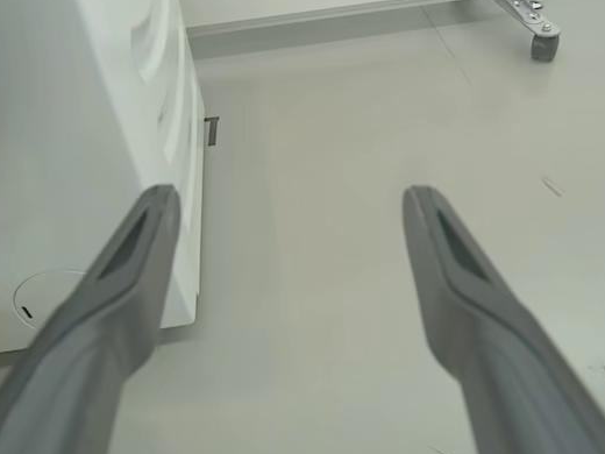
Between the white washing machine at x=72, y=25 and the surface at x=223, y=220, the greater distance from the camera belongs to the surface at x=223, y=220.
Subtracting the depth of the surface at x=111, y=218 from that of the surface at x=589, y=27 gives 23 inches.
Of the surface at x=30, y=33 and the surface at x=591, y=94, the more distant from the viewpoint is the surface at x=591, y=94.
The distance between the lens and the surface at x=15, y=64 is 15 inches.
The depth at the surface at x=7, y=41 is 14 inches.
The Euclidean distance from the surface at x=111, y=218 to the white washing machine at x=72, y=25 measures 7 inches.
